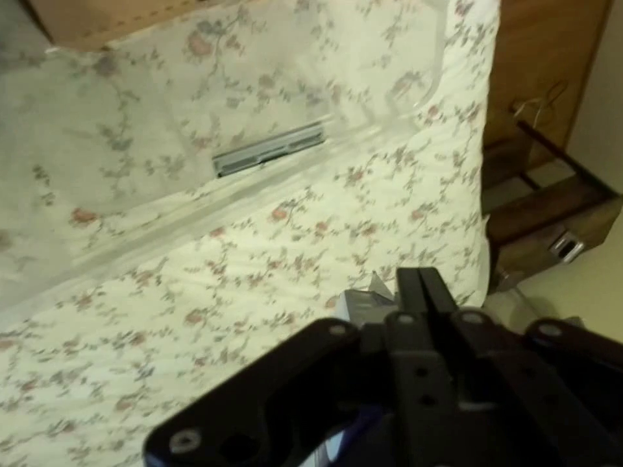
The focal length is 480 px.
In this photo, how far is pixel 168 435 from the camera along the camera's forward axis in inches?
3.40

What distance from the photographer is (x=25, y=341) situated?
2.588 feet

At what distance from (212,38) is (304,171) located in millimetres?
255

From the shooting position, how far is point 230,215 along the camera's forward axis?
81.0cm

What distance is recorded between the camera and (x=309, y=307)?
3.425 ft

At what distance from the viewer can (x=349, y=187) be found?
86.3 centimetres

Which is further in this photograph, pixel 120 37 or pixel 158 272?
pixel 158 272

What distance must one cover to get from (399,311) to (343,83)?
68.0 centimetres

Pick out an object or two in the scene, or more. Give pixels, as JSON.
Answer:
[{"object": "small gadget", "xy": [566, 247]}, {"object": "nightstand", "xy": [554, 217]}]

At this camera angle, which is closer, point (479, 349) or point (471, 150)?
point (479, 349)

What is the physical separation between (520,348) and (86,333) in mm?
853

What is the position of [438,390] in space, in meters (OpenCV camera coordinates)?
(0.024, 0.030, 0.090)

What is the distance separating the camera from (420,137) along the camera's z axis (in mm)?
848

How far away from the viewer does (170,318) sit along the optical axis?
89.2 centimetres

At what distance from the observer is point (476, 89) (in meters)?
0.822

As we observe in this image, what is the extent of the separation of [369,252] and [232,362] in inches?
15.20

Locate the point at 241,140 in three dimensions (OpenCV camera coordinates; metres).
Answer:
(-0.110, -0.147, 0.760)
